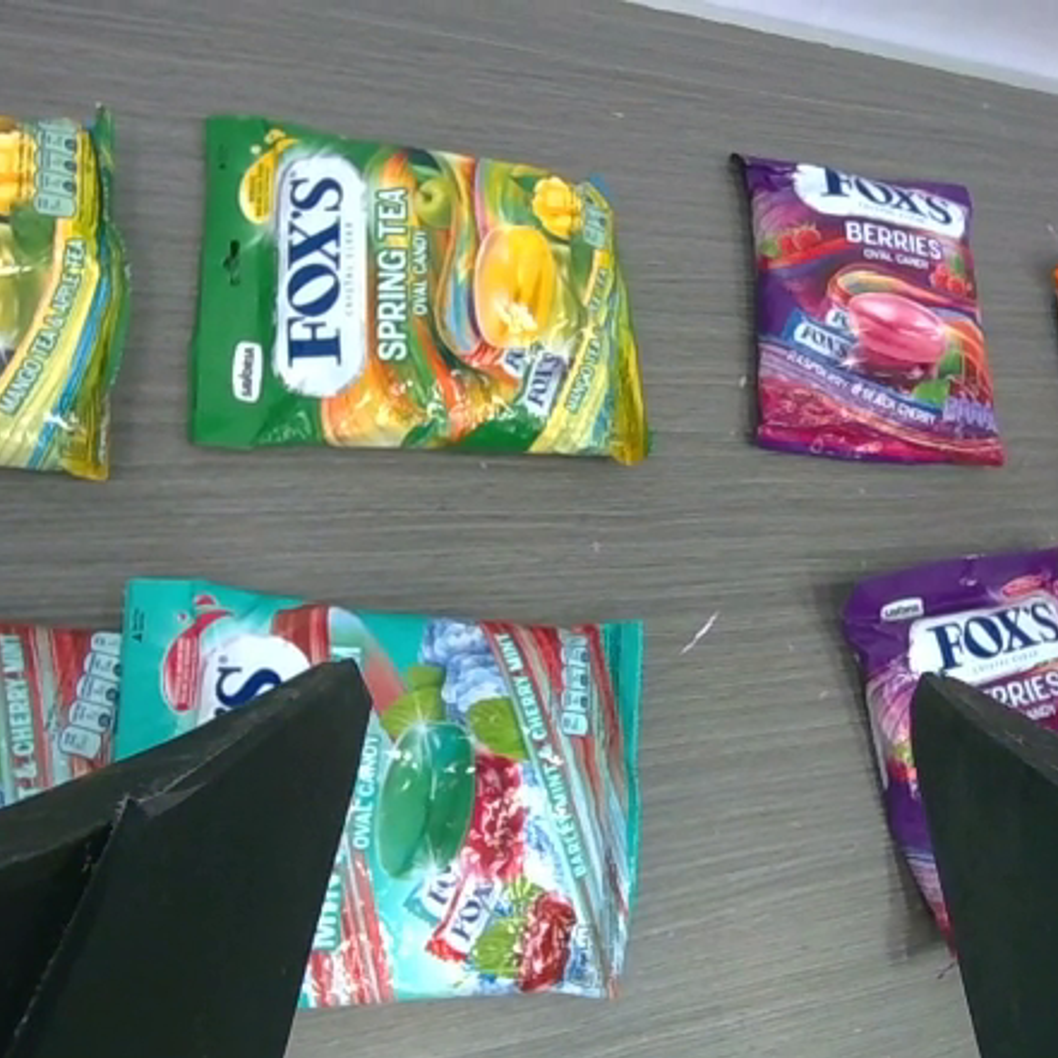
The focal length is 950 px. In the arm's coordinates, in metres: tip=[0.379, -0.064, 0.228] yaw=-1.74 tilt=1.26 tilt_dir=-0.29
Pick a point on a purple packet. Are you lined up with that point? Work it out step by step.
Purple packet: at (874, 370)
Spot straight below the gripper: (444, 812)
Gap right in the image ≈ 0.178 m
Gap up in the image ≈ 0.205 m
Image right, in the arm's axes = (cos(yaw), sin(yaw)) = (cos(-1.74), sin(-1.74)) = (-0.168, -0.986)
Image up, in the arm's axes = (-sin(yaw), cos(yaw)) = (0.986, -0.168)
Move = gap right × image right + gap up × image up = 0.178 × (-0.168, -0.986) + 0.205 × (0.986, -0.168) = (0.172, -0.210) m
Goal = tip + move = (0.379, -0.064) + (0.172, -0.210) = (0.551, -0.274) m
Length of the move = √(0.172² + (-0.210)²) = 0.271 m
Lined up (within 0.02 m)? 0.271 ≥ 0.02, so no
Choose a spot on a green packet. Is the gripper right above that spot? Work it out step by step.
Green packet: at (404, 298)
Spot straight below the gripper: (444, 812)
Gap right in the image ≈ -0.032 m
Gap up in the image ≈ 0.186 m
Image right, in the arm's axes = (cos(yaw), sin(yaw)) = (cos(-1.74), sin(-1.74)) = (-0.168, -0.986)
Image up, in the arm's axes = (-sin(yaw), cos(yaw)) = (0.986, -0.168)
Move = gap right × image right + gap up × image up = -0.032 × (-0.168, -0.986) + 0.186 × (0.986, -0.168) = (0.189, 0.000) m
Goal = tip + move = (0.379, -0.064) + (0.189, 0.000) = (0.568, -0.064) m
Length of the move = √(0.189² + 0.000²) = 0.189 m
Lined up (within 0.02 m)? 0.189 ≥ 0.02, so no
